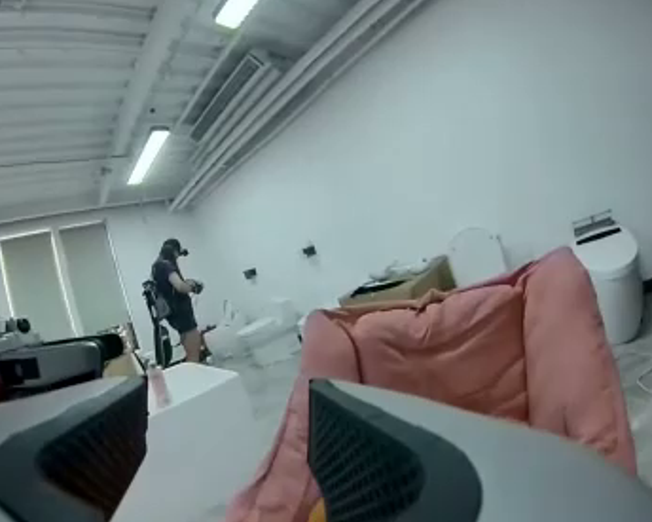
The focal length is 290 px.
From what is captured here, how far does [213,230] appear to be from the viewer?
4.206 m

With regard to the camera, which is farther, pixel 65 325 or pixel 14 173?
pixel 65 325

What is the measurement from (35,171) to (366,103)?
11.727 ft

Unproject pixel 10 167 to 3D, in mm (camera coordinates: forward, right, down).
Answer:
(1574, -2976, -922)

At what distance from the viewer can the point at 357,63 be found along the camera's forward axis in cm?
236.3

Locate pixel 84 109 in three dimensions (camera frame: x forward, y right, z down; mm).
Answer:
(1675, -1990, -1353)

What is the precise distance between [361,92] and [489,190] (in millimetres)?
1345

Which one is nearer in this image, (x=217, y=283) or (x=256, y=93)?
(x=256, y=93)

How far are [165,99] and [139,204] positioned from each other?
231.5 centimetres

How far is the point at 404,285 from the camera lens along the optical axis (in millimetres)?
1912

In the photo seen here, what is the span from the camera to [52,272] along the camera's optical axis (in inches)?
106.51

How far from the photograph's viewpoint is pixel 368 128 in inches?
97.83

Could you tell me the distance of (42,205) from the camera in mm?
2517

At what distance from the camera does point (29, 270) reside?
246.2cm

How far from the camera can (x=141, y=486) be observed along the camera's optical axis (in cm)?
87.0

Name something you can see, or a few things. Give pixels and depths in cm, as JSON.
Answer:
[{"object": "person", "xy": [171, 293], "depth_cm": 220.9}]

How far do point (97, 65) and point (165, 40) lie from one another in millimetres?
633

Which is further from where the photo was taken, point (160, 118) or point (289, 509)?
point (160, 118)
